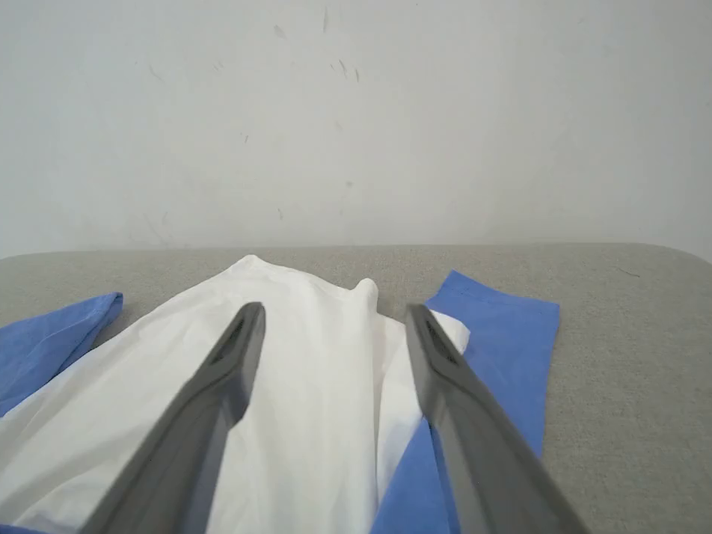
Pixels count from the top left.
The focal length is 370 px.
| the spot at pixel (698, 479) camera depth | 0.20 m |
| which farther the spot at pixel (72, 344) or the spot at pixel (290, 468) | the spot at pixel (72, 344) |
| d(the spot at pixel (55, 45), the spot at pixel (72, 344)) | 0.56 m |
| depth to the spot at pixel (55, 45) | 0.59 m |
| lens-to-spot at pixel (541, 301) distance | 0.33 m |
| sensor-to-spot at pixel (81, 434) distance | 0.25 m |
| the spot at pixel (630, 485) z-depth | 0.20 m |
